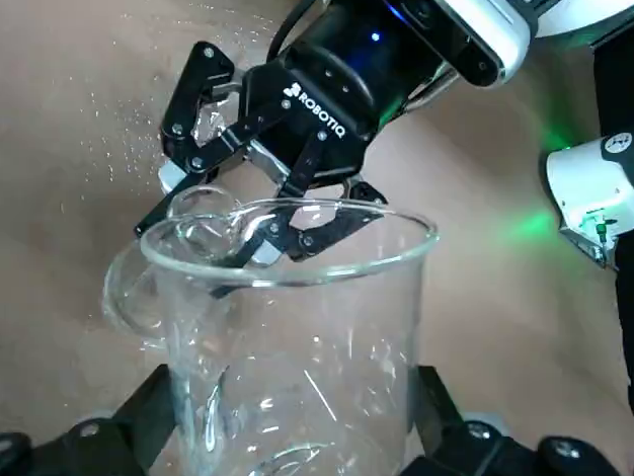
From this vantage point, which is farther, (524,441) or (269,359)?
(524,441)

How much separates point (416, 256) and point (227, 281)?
0.445ft

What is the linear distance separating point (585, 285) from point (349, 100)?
26.52 inches

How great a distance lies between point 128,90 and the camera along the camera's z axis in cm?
32.9

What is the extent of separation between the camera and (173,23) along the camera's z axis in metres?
0.372

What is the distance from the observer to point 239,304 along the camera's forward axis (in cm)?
13.5

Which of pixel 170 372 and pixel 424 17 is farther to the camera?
pixel 424 17

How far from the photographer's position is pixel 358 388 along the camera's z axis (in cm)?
16.3

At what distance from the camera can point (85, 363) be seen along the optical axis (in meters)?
0.258

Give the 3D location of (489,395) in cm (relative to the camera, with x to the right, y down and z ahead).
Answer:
(20.6, 18.8, 46.1)

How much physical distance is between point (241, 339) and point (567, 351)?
621 mm

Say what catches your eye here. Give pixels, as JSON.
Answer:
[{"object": "beaker", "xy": [249, 349]}]

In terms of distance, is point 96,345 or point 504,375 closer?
point 96,345

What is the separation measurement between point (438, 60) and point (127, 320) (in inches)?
10.53

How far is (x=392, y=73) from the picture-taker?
0.217 meters

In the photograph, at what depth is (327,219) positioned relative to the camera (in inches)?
7.89

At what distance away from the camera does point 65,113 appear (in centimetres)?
29.7

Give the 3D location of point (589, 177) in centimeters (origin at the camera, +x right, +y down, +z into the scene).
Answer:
(45.7, -10.1, 64.9)
